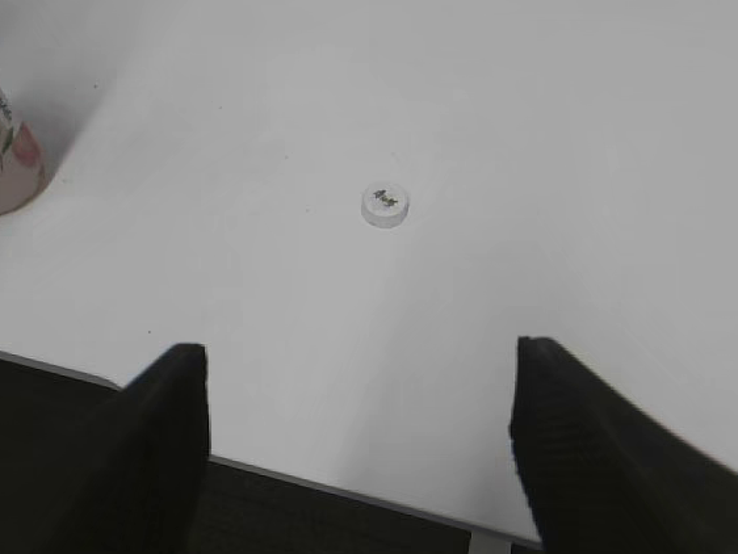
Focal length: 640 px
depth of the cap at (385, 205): 0.424 metres.
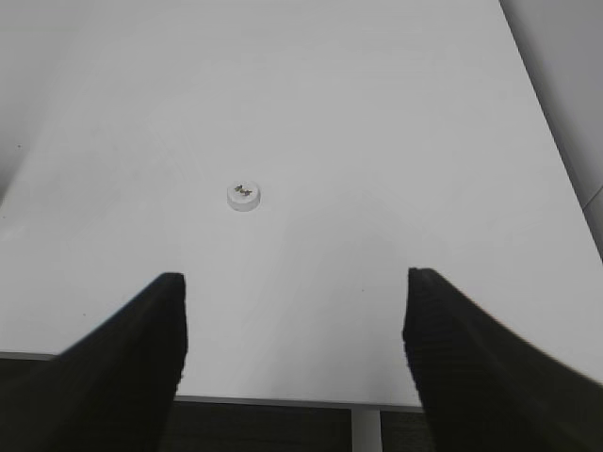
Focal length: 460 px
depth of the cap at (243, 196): 0.432 metres.
